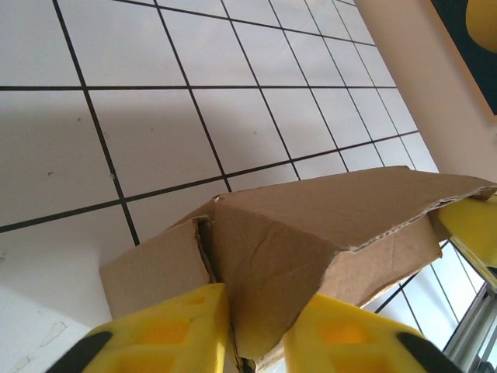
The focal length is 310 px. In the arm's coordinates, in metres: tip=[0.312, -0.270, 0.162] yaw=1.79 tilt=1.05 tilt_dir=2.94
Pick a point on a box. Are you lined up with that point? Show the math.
Box: at (342, 236)
Spot straight below the gripper: (120, 319)
Offset right in the picture ≈ -0.003 m
Offset up in the picture ≈ 0.010 m
Picture right, in the arm's axes = (cos(yaw), sin(yaw)) = (cos(1.79), sin(1.79)) = (-0.217, 0.976)
Picture up, in the arm's axes = (-sin(yaw), cos(yaw)) = (-0.976, -0.217)
Move = offset right × picture right + offset up × picture up = -0.003 × (-0.217, 0.976) + 0.010 × (-0.976, -0.217) = (-0.009, -0.005) m
Target = tip + move = (0.312, -0.270) + (-0.009, -0.005) = (0.303, -0.275) m
Distance to move = √((-0.009)² + (-0.005)²) = 0.010 m
Lined up (within 0.02 m)? 0.010 < 0.02, so yes
